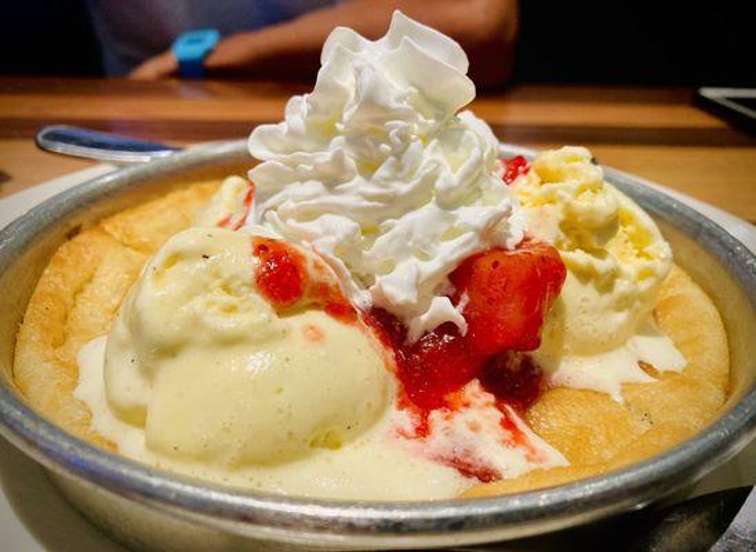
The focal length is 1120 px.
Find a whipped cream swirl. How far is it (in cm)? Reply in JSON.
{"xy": [386, 173], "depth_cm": 25.4}
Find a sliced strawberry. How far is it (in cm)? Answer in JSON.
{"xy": [508, 296], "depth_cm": 24.6}
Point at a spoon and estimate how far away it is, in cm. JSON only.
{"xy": [100, 145], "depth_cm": 37.7}
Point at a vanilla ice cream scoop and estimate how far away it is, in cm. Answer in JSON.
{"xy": [235, 360], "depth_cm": 22.9}
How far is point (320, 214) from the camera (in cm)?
25.8
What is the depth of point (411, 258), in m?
0.25
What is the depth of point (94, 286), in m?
0.29
